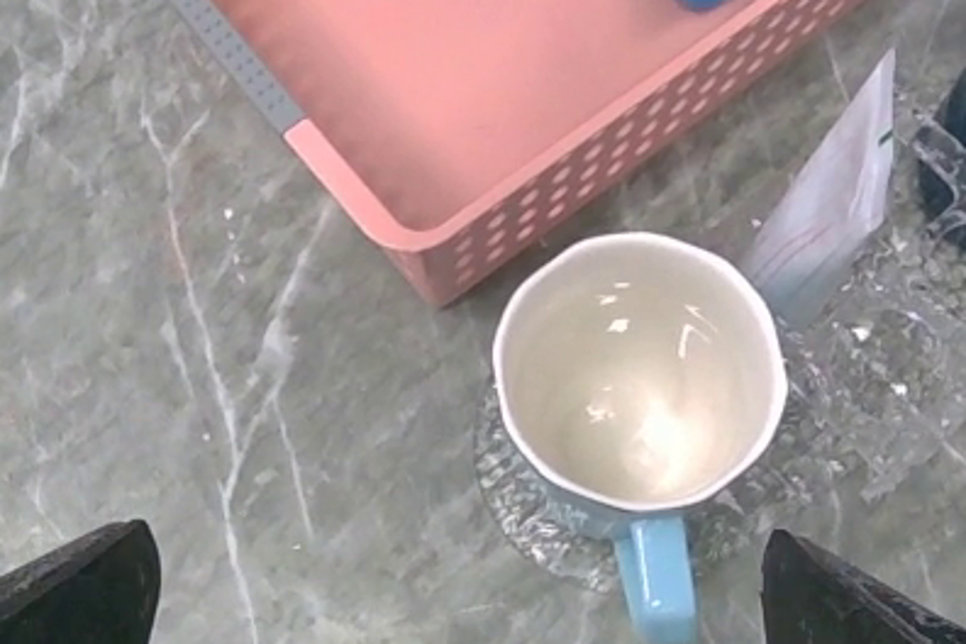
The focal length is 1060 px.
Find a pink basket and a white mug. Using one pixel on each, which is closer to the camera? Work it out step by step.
Pink basket: pixel (469, 57), depth ≈ 45.2 cm
White mug: pixel (642, 384), depth ≈ 35.9 cm
Compare the depths: 35.9 < 45.2
Closer to the camera: white mug
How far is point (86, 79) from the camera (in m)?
0.455
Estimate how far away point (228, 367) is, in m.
0.422
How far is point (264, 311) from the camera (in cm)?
42.8
